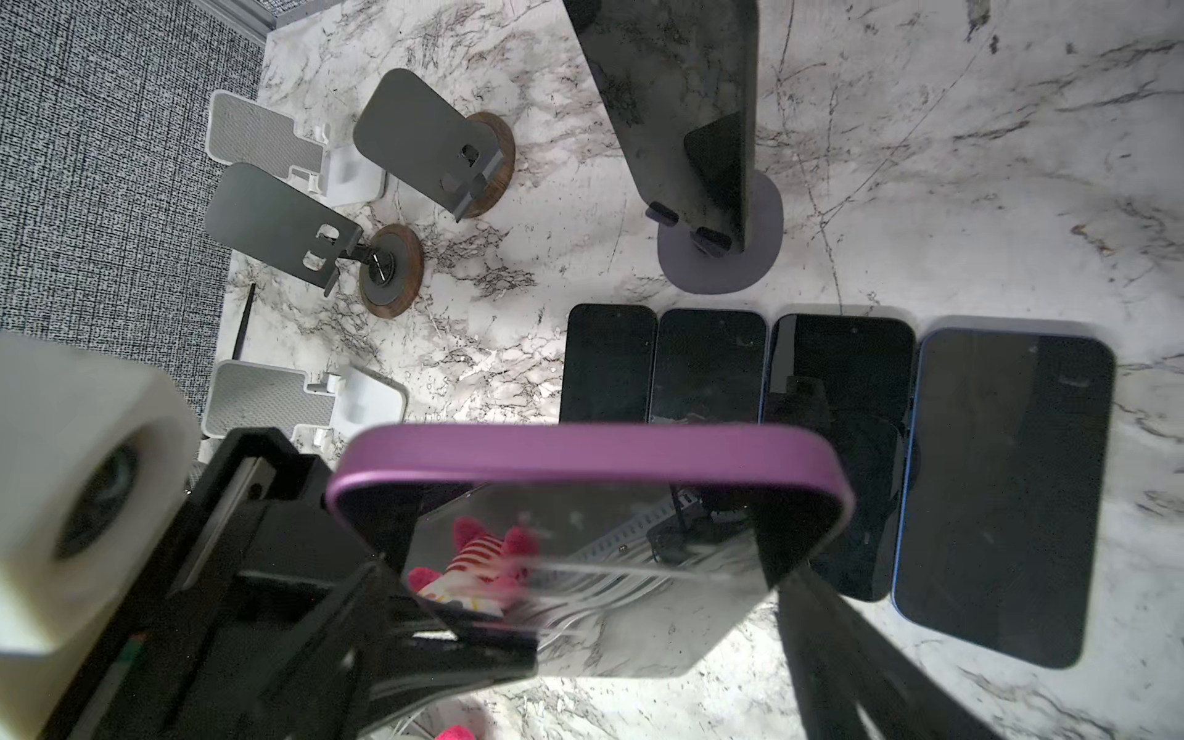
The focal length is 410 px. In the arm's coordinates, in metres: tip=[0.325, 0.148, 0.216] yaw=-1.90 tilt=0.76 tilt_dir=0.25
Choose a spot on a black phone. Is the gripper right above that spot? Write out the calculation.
Black phone: pixel (610, 332)
Spot straight below the gripper: (570, 591)
Error right in the image: about -0.066 m, after correcting for the viewing angle (in raw pixels, the point is right of the landing spot)
Error up in the image: about 0.096 m
Image right, in the arm's axes = (cos(yaw), sin(yaw)) = (cos(-1.90), sin(-1.90)) = (-0.323, -0.946)
Image up, in the arm's axes = (-sin(yaw), cos(yaw)) = (0.946, -0.323)
Move = error right * image right + error up * image up = -0.066 * (-0.323, -0.946) + 0.096 * (0.946, -0.323) = (0.112, 0.031) m
Target = tip + move = (0.325, 0.148) + (0.112, 0.031) = (0.437, 0.179) m
Distance to move = sqrt(0.112^2 + 0.031^2) = 0.116 m
Lined up (within 0.02 m)? 0.116 >= 0.02, so no
